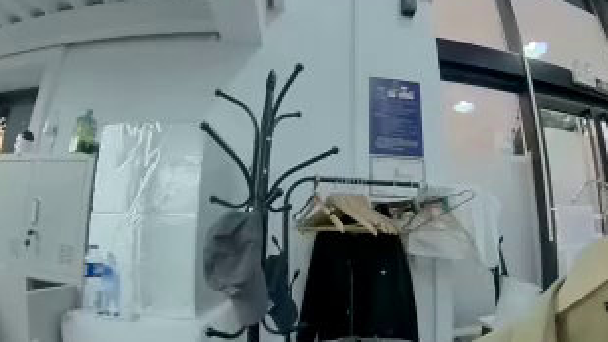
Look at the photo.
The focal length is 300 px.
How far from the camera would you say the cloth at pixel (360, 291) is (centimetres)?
116.9 centimetres.
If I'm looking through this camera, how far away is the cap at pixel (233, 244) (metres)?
0.670 metres.
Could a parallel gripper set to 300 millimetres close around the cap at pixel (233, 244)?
Yes.
